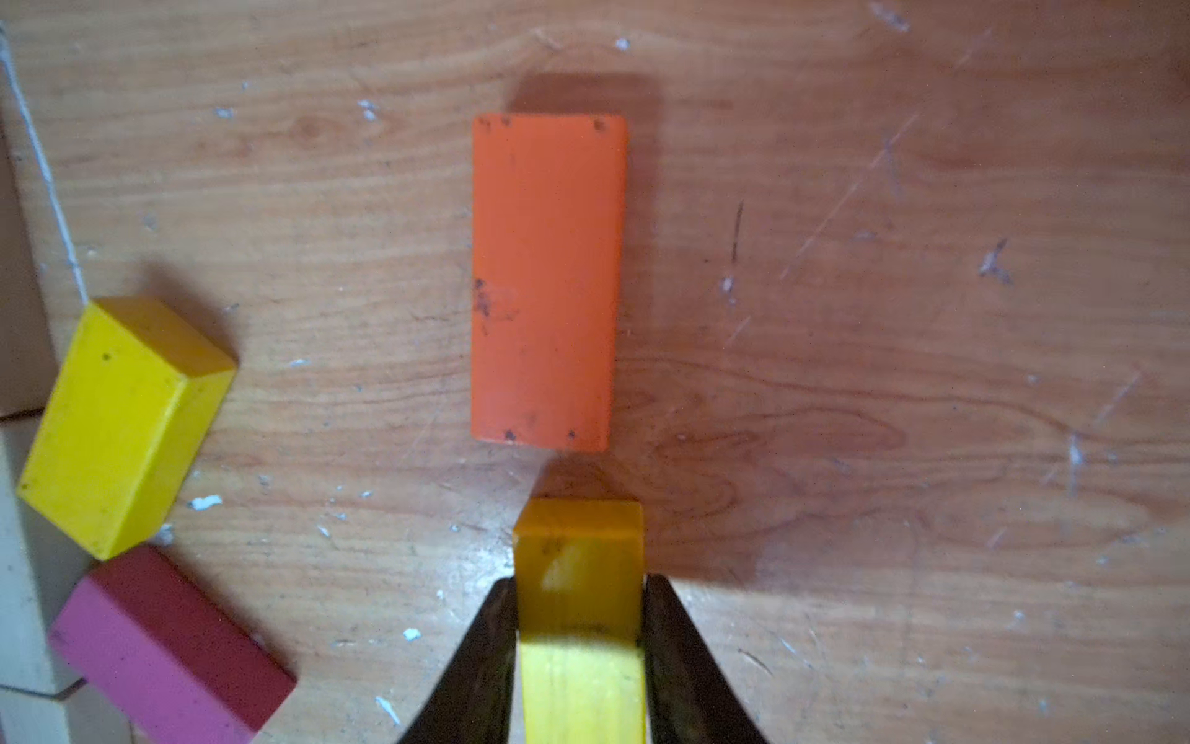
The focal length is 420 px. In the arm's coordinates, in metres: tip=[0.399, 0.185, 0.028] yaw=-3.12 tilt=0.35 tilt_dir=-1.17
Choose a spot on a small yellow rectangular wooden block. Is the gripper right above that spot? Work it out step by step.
Small yellow rectangular wooden block: at (578, 547)
Spot straight below the gripper: (585, 600)
Offset right in the picture ≈ -0.001 m
Offset up in the picture ≈ 0.017 m
Picture right, in the arm's axes = (cos(yaw), sin(yaw)) = (cos(-3.12), sin(-3.12)) = (-1.000, -0.022)
Picture up, in the arm's axes = (-sin(yaw), cos(yaw)) = (0.022, -1.000)
Move = offset right × picture right + offset up × picture up = -0.001 × (-1.000, -0.022) + 0.017 × (0.022, -1.000) = (0.001, -0.017) m
Goal = tip + move = (0.399, 0.185) + (0.001, -0.017) = (0.400, 0.168) m
Length of the move = √(0.001² + (-0.017)²) = 0.017 m
Lined up (within 0.02 m)? 0.017 < 0.02, so yes
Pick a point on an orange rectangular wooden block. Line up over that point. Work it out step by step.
Orange rectangular wooden block: at (547, 276)
Spot straight below the gripper: (585, 600)
Offset right in the picture ≈ -0.008 m
Offset up in the picture ≈ 0.068 m
Picture right, in the arm's axes = (cos(yaw), sin(yaw)) = (cos(-3.12), sin(-3.12)) = (-1.000, -0.022)
Picture up, in the arm's axes = (-sin(yaw), cos(yaw)) = (0.022, -1.000)
Move = offset right × picture right + offset up × picture up = -0.008 × (-1.000, -0.022) + 0.068 × (0.022, -1.000) = (0.009, -0.068) m
Goal = tip + move = (0.399, 0.185) + (0.009, -0.068) = (0.408, 0.117) m
Length of the move = √(0.009² + (-0.068)²) = 0.069 m
Lined up already (within 0.02 m)? 0.069 ≥ 0.02, so no
